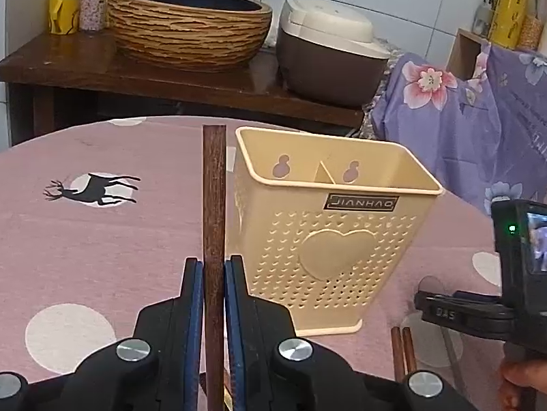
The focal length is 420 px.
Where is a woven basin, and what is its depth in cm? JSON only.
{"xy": [196, 29], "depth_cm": 79.5}
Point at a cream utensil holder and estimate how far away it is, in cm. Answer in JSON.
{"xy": [328, 211], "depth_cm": 25.4}
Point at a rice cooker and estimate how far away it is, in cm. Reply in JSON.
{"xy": [332, 60], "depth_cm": 76.9}
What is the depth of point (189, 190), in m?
0.49
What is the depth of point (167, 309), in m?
0.10
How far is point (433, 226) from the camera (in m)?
0.50
